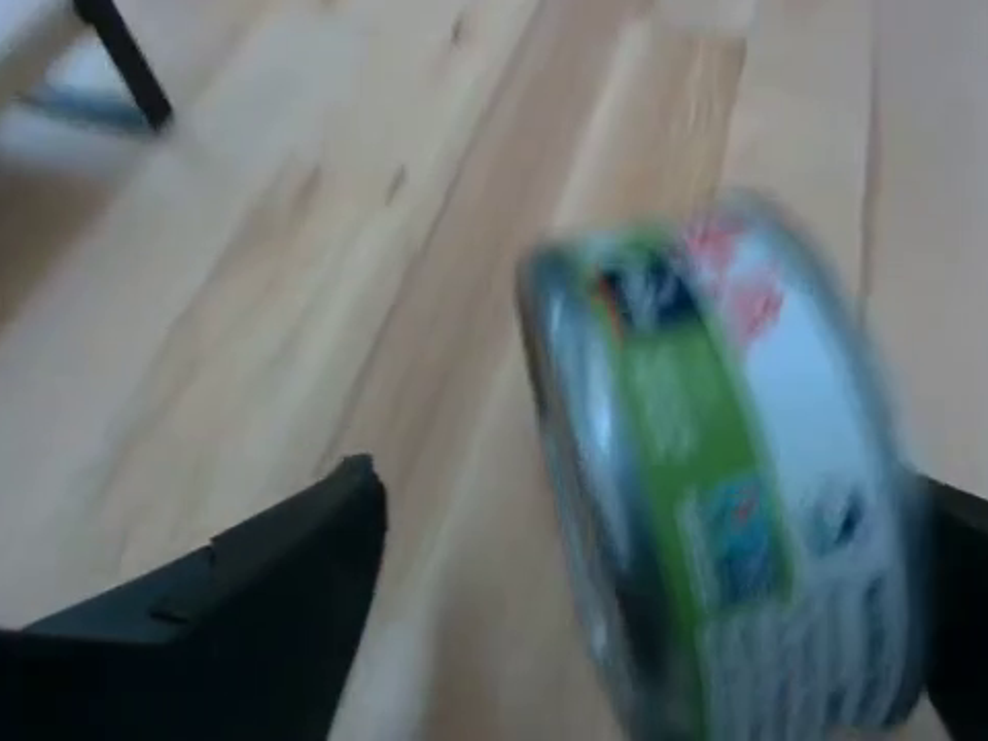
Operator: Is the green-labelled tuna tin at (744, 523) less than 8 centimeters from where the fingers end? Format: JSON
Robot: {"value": true}
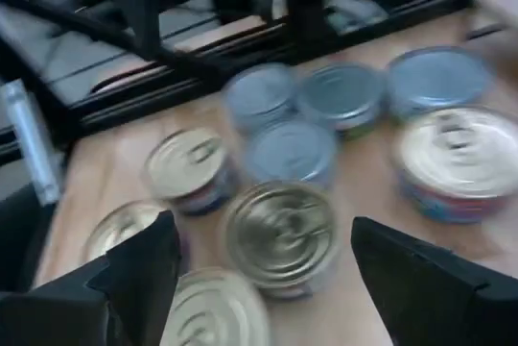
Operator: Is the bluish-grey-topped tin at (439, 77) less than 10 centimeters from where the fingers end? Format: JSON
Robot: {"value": false}
